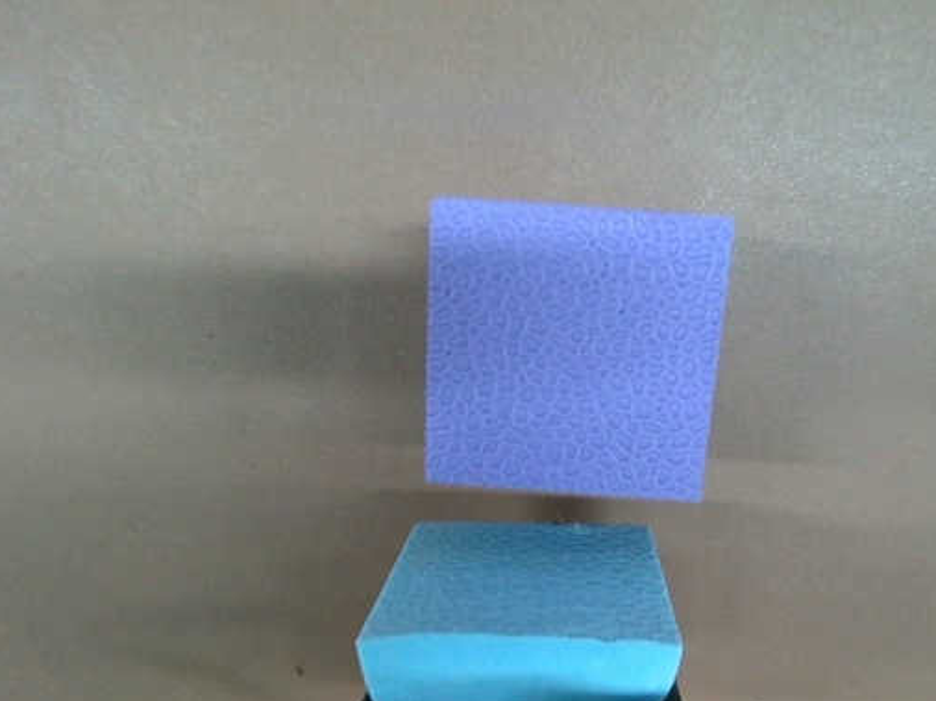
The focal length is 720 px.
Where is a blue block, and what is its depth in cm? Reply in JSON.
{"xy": [517, 639], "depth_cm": 12.9}
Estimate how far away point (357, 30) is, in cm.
18.3
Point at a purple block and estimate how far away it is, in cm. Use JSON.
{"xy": [578, 348], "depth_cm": 13.7}
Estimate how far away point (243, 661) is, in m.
0.234
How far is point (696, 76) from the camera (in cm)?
18.4
